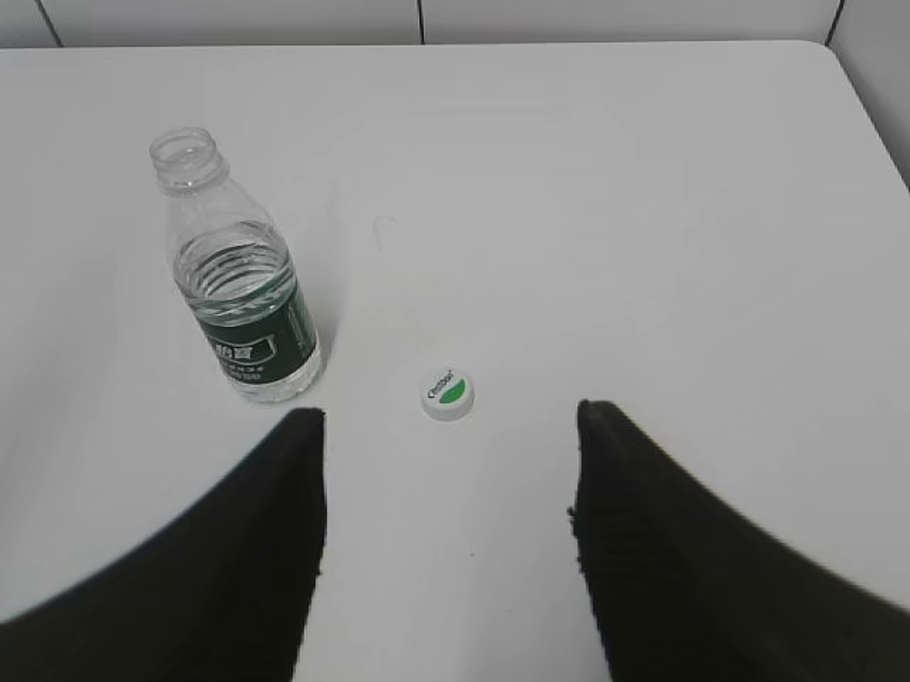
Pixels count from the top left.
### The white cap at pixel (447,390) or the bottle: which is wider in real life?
The bottle

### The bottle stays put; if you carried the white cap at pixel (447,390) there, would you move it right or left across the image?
Left

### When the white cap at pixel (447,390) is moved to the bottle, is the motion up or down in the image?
Up

